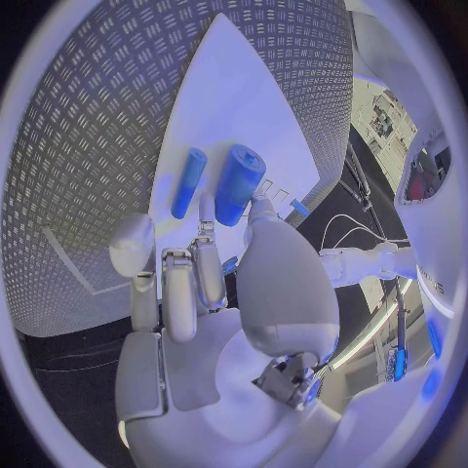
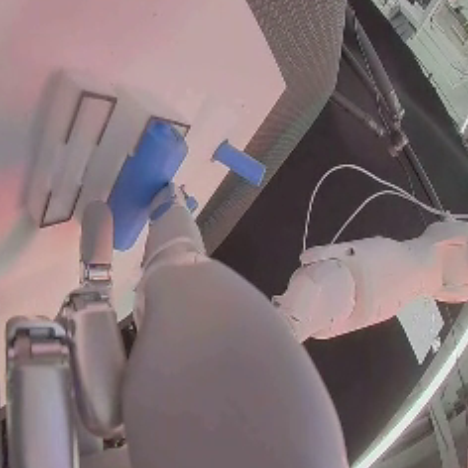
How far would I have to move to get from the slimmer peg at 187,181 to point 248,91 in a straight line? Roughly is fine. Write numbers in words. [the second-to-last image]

Seven centimetres

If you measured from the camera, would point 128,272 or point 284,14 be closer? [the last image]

Point 284,14

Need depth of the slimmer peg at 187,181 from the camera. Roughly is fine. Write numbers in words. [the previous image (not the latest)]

Nine centimetres

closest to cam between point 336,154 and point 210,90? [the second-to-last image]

Point 210,90

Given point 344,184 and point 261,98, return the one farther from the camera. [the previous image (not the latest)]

Point 344,184

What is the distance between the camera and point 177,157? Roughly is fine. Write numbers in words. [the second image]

Thirteen centimetres

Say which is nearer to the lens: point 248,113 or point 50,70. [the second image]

Point 50,70

